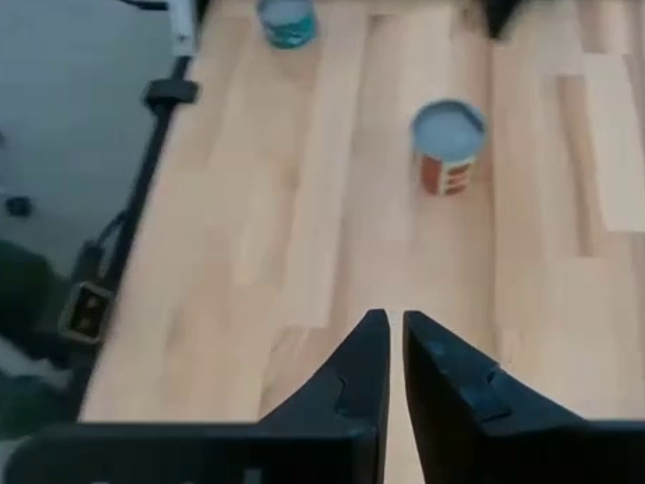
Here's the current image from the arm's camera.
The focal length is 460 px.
camera depth of the surface at 502,205: 40.2 centimeters
distant one of the surface at 52,178, the surface at 268,72: the surface at 52,178
the surface at 537,131 z distance from camera: 42.8 centimeters
direct distance the surface at 547,267–the surface at 268,72: 35.6 centimeters
the surface at 52,178 → the surface at 407,415 length: 168.6 centimeters
the surface at 407,415 camera distance: 34.5 centimeters
the surface at 547,267 camera distance: 37.3 centimeters
the surface at 359,93 distance from viewpoint: 48.0 centimeters
